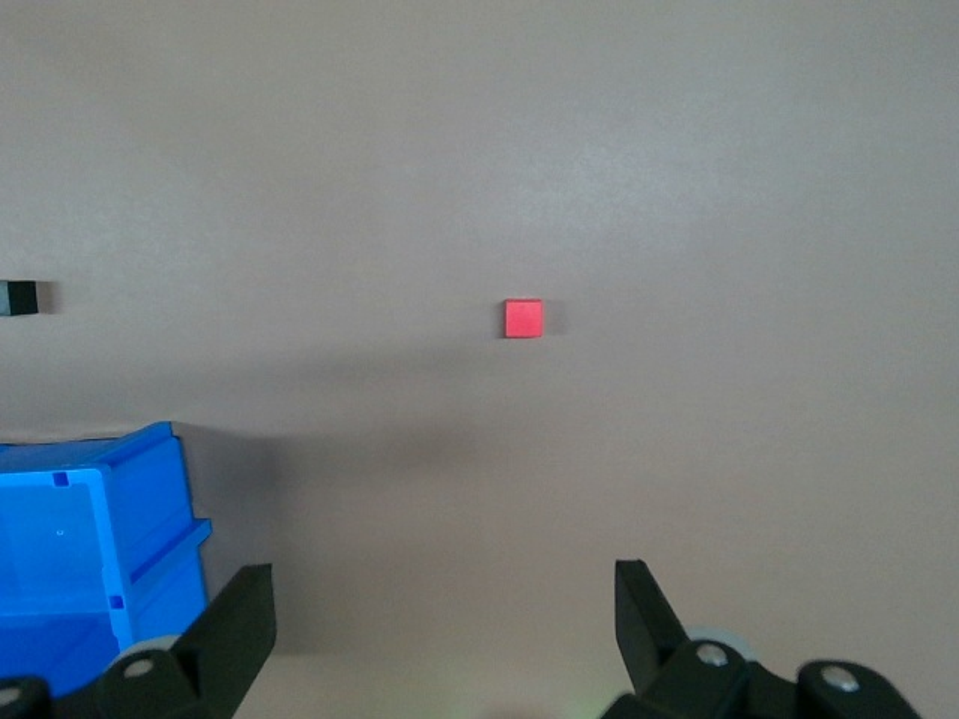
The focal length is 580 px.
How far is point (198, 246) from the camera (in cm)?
59.8
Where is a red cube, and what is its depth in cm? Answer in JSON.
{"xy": [523, 318], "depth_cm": 56.5}
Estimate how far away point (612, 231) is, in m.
0.571
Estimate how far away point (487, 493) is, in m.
0.628
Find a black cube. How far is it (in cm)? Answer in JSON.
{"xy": [18, 297], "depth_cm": 59.1}
